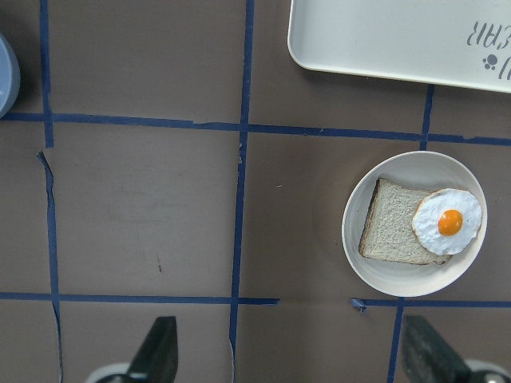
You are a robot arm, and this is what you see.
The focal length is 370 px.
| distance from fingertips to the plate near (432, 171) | 16 inches |
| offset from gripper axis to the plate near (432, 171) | 9 inches right, 2 inches up |
